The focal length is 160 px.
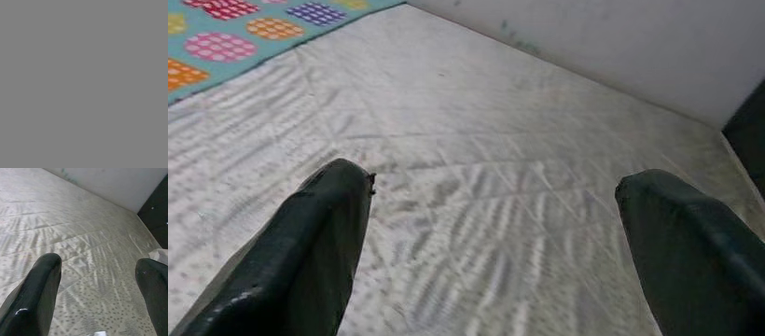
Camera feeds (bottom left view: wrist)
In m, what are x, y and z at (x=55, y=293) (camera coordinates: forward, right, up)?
(0.093, -0.017, -0.024)

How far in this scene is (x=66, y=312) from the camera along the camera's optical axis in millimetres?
442

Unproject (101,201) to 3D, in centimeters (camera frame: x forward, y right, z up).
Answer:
(135.3, 15.5, 42.6)

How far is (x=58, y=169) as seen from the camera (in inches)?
50.73

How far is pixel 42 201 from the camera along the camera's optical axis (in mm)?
856

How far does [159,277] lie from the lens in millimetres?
76

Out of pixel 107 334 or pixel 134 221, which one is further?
pixel 134 221

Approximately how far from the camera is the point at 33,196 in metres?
0.842

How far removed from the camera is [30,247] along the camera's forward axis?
22.22 inches

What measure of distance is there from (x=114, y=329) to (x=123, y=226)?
0.857m

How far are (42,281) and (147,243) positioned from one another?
3.925 feet

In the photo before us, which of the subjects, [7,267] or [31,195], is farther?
[31,195]

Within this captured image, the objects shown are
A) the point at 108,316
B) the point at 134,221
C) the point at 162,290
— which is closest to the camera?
the point at 162,290

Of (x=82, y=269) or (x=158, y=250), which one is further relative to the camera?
(x=158, y=250)

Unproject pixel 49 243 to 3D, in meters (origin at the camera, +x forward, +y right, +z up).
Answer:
(0.627, -0.136, 0.034)

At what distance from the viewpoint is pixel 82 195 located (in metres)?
1.232

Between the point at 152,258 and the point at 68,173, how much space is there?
3.128 ft

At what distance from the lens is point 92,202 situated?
1.229 m

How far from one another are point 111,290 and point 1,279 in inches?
14.79

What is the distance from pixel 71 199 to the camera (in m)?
1.065

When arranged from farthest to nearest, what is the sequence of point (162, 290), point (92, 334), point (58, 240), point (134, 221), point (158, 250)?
point (134, 221) > point (158, 250) > point (58, 240) > point (92, 334) > point (162, 290)

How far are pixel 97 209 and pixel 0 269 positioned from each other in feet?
2.879

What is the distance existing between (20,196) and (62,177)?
66.0 centimetres
